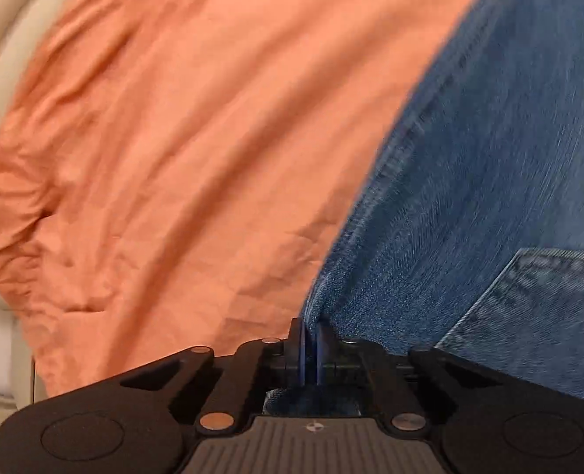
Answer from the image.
Can you tell me which is farther away, the orange sheet at 180,153 or the surface at 293,263?
The orange sheet at 180,153.
In terms of distance to the camera, which is greater: the surface at 274,145 or the surface at 111,257?
The surface at 111,257.
Tell me how far into the scene the surface at 215,288 sits, measured from the camera.
About 22.0 cm.
Estimate the camera's range to the surface at 139,284.
About 26.2 cm.
Could you tell me how far apart the surface at 284,110 and the surface at 139,284 really are?
About 18.9 cm.
Let me know the depth of the surface at 39,325.
About 47.8 cm.
i need the depth for the surface at 284,110
About 23.5 cm.
Estimate the real-world distance between the surface at 215,288 and the orange sheet at 180,153.
About 14.3 cm.
